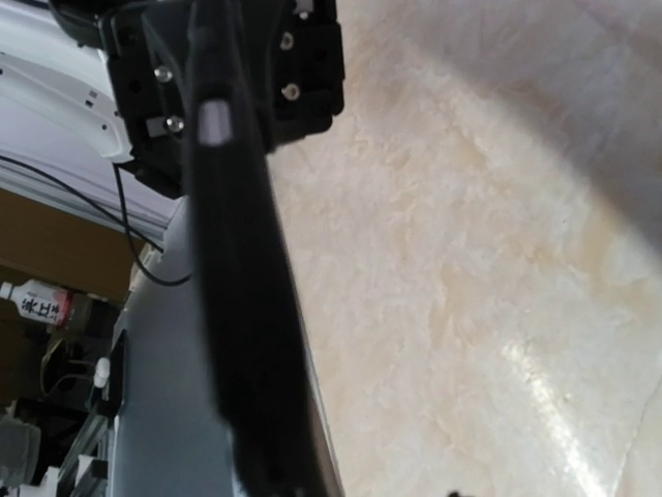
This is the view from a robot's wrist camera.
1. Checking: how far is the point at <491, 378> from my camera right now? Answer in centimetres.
24.6 cm
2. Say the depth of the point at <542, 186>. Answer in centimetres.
25.9 cm
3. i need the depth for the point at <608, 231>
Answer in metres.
0.219 m
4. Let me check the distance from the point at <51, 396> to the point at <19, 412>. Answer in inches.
14.6 in
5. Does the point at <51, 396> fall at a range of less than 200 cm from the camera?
no
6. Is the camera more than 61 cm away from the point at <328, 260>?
no
